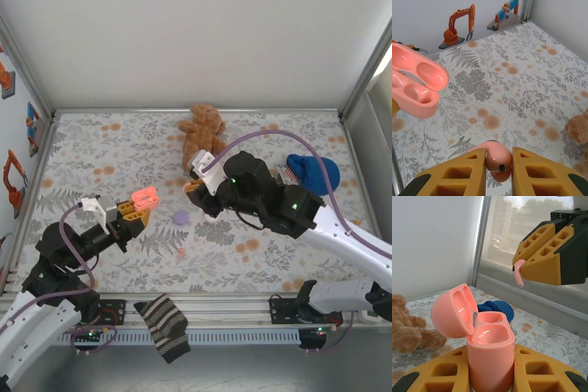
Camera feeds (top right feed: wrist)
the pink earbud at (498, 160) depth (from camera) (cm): 8.4
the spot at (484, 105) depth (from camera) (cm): 49.9
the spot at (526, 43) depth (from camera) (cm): 67.6
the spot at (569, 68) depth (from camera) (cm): 59.0
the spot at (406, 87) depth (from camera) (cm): 13.8
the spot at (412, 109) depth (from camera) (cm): 14.0
